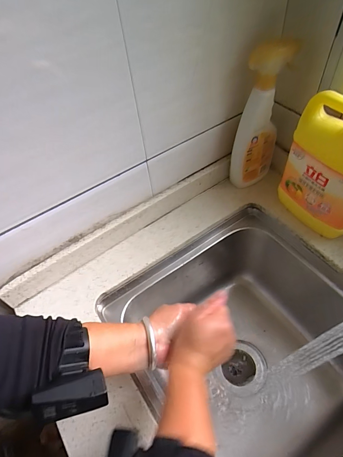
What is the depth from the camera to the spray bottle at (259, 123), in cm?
55.4
